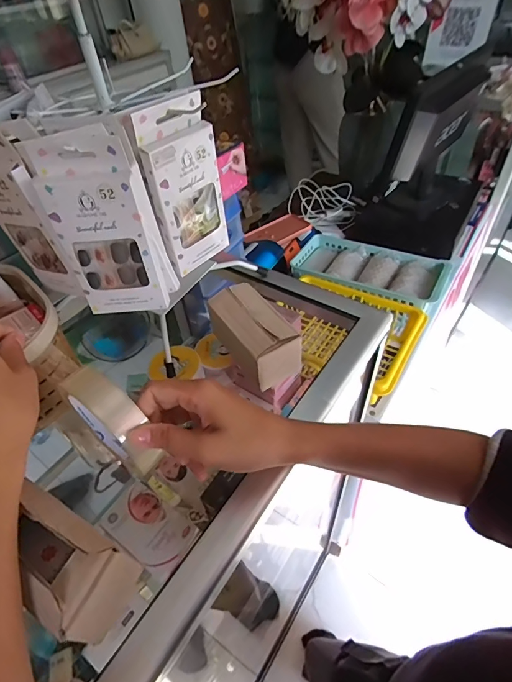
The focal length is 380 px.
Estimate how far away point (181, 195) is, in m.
0.334
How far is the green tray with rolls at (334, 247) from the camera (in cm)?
79.5
